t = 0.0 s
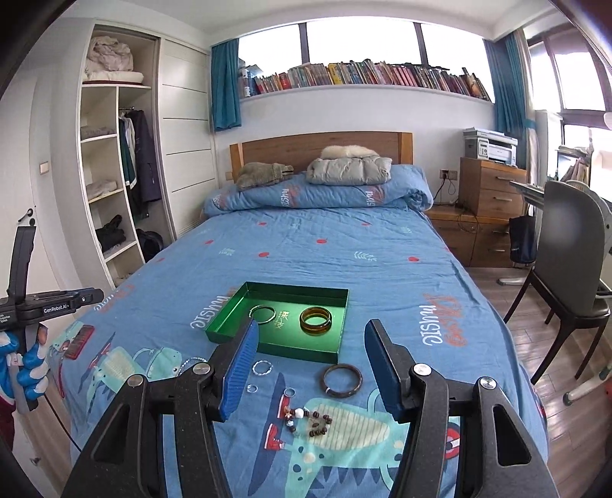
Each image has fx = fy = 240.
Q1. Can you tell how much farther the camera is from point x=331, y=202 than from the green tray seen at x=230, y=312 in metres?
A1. 0.9 metres.

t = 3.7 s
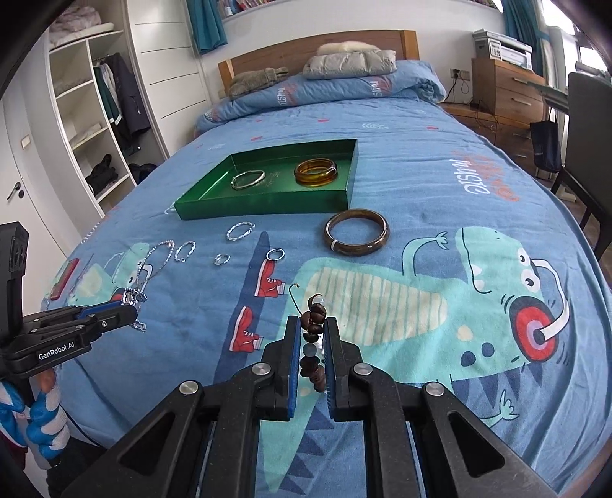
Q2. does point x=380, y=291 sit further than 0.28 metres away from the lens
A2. No.

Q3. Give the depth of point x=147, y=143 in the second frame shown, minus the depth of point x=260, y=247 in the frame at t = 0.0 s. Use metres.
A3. 0.3 metres.

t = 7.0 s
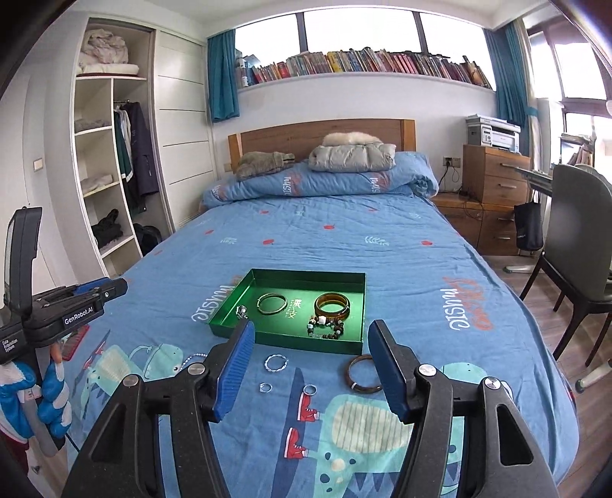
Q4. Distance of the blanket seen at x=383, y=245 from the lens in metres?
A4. 0.8 metres.

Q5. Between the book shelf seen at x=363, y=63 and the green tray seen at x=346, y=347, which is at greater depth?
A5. The book shelf.

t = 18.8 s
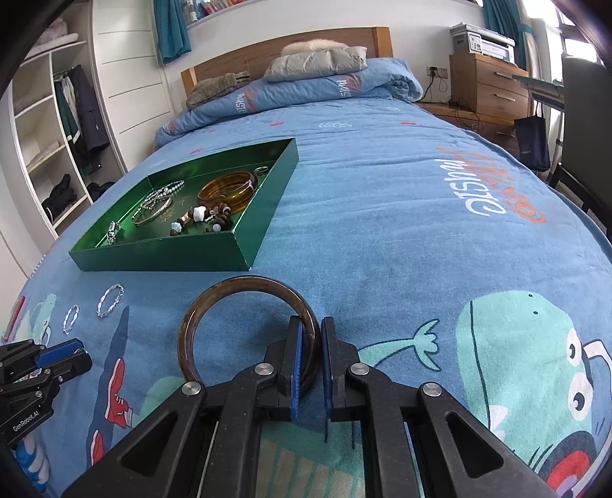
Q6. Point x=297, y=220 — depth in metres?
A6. 0.2 metres.

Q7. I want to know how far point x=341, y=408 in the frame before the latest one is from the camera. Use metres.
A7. 0.3 metres.

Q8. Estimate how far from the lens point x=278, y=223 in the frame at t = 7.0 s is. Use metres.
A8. 1.0 metres.

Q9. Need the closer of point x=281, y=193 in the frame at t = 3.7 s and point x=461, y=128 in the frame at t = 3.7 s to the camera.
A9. Point x=281, y=193 in the frame at t = 3.7 s.

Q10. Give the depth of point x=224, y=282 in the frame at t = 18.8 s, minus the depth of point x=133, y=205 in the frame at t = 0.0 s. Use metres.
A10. -1.1 metres.

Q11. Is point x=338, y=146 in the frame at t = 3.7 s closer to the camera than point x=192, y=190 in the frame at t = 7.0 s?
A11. Yes.

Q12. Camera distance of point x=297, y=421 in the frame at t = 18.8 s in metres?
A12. 0.1 metres.

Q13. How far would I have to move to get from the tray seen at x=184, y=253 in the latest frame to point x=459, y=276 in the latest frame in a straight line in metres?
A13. 0.2 metres.

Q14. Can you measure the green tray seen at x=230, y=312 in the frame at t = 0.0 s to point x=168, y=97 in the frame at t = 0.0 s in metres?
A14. 1.8 metres.

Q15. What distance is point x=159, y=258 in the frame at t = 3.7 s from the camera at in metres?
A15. 0.3 metres.

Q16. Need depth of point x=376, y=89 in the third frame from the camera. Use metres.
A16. 1.5 metres.

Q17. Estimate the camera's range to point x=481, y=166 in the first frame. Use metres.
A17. 1.3 metres.

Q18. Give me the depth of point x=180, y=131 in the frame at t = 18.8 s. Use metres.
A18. 1.1 metres.

